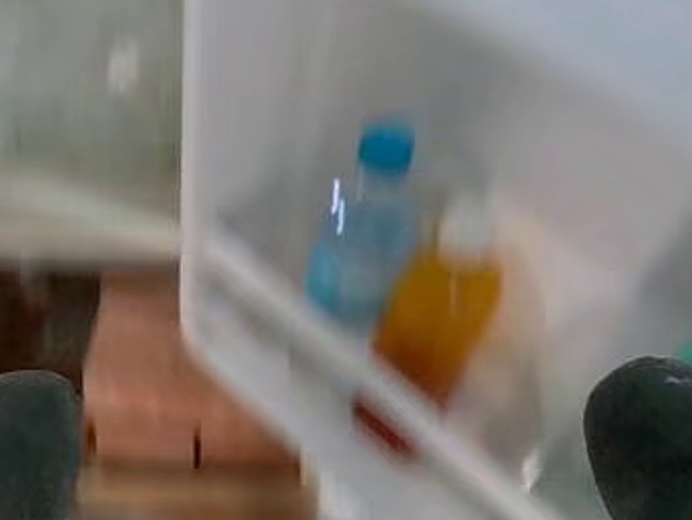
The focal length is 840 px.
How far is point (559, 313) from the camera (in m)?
0.420
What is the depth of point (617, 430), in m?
0.095
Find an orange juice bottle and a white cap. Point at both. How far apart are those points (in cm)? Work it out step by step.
Orange juice bottle: pixel (440, 309), depth: about 45.5 cm
White cap: pixel (469, 231), depth: about 43.3 cm
Offset across the image: about 4.0 cm
Depth offset = 45.5 - 43.3 = 2.2 cm
Total distance = sqrt(offset across the image^2 + depth offset^2) = sqrt(4.0^2 + 2.2^2) = 4.6 cm
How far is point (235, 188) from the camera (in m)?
0.532
